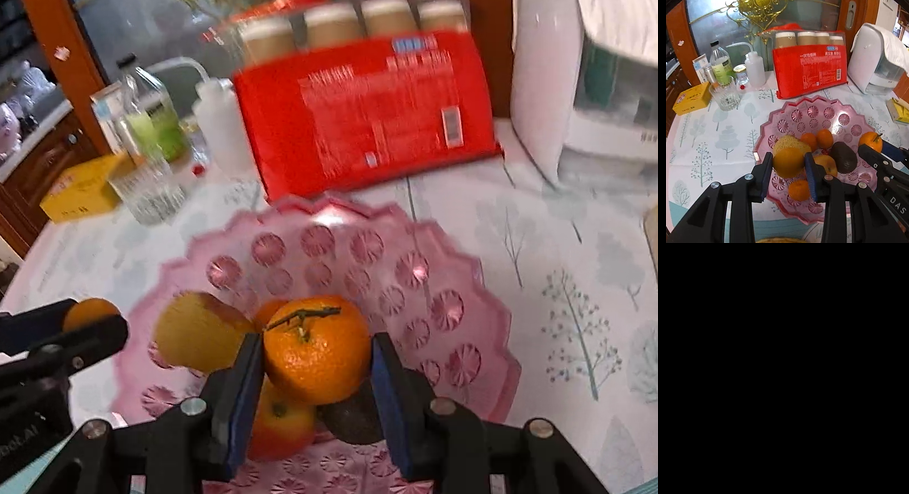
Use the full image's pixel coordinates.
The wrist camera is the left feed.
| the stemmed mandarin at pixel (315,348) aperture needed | 3.6 cm |
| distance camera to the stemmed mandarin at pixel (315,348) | 10.4 cm |
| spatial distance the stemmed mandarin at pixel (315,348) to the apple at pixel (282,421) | 11.3 cm |
